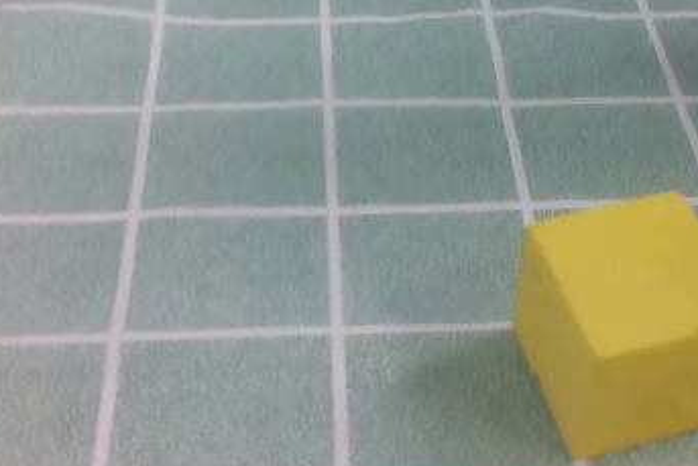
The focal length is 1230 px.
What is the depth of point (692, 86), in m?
0.338
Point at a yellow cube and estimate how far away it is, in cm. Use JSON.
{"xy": [631, 322], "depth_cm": 22.7}
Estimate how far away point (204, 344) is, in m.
0.266
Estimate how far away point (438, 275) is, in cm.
28.3
